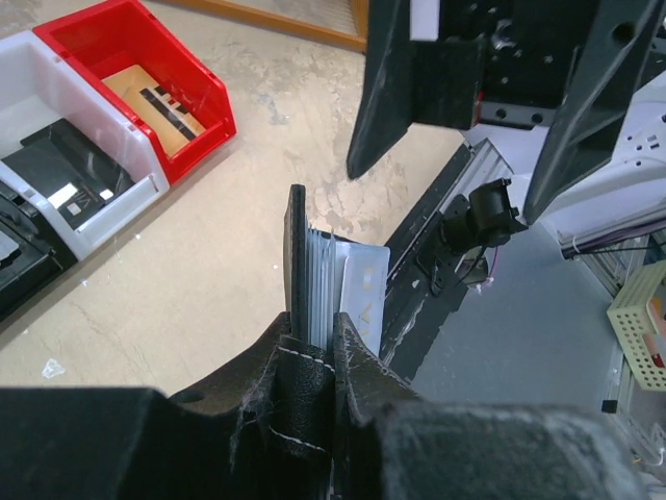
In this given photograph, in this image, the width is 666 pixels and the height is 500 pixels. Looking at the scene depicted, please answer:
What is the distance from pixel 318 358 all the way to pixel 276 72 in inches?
23.84

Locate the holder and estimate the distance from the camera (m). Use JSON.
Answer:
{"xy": [298, 259], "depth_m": 0.117}

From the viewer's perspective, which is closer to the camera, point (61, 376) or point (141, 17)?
point (61, 376)

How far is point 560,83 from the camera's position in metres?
0.212

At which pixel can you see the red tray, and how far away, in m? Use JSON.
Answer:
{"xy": [135, 73], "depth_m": 0.496}

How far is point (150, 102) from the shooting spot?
19.34 inches

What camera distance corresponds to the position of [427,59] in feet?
0.764

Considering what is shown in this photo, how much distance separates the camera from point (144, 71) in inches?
19.84

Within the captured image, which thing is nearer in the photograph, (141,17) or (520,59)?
(520,59)

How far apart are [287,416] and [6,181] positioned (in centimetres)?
35.9

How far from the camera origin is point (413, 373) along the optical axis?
57.2 centimetres

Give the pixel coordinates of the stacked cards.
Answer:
(323, 282)

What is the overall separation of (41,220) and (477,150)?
2.534ft

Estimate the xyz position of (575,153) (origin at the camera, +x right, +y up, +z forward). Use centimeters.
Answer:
(11.5, 4.8, 19.3)

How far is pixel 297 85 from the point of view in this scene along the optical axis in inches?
25.19

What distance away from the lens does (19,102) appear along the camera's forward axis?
0.415 metres

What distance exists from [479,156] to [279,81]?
0.445m

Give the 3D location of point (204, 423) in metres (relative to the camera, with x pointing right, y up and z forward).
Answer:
(-0.014, -0.018, 0.043)

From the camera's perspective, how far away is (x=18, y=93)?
406mm

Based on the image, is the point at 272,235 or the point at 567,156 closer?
the point at 567,156
